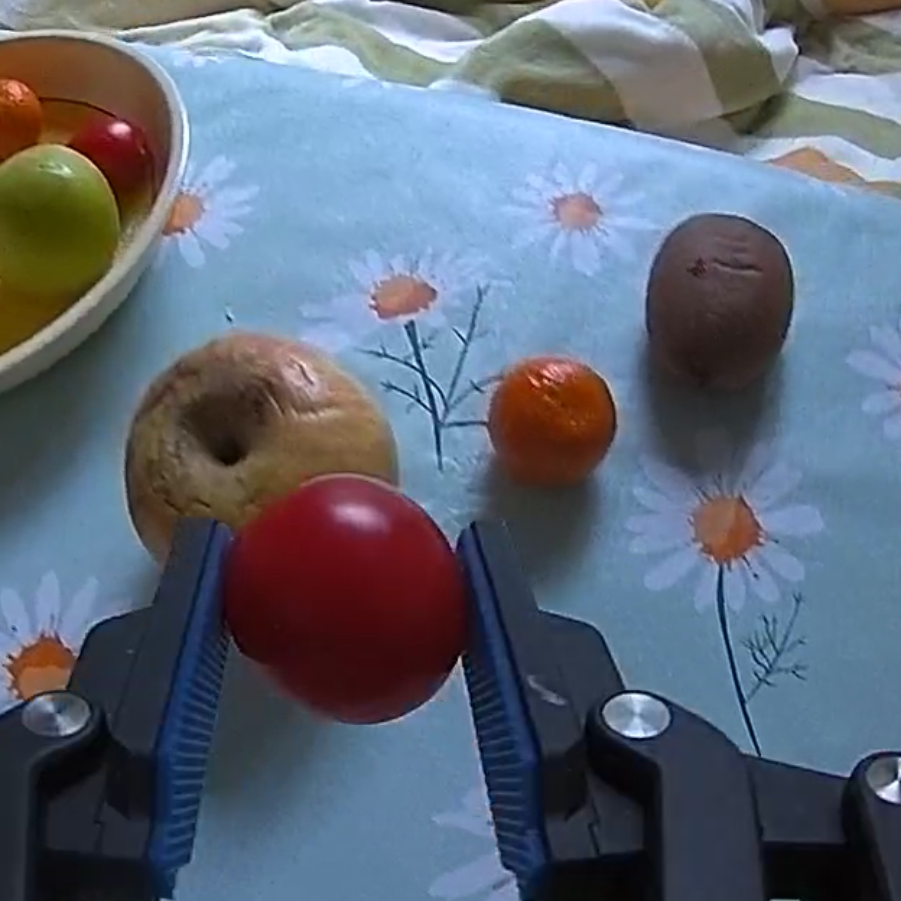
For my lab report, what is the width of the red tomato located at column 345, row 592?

About 32 millimeters

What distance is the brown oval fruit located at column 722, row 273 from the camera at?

About 257 millimeters

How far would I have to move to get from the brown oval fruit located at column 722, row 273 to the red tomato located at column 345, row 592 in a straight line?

About 199 millimeters

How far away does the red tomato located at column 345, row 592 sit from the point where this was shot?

About 105 millimeters

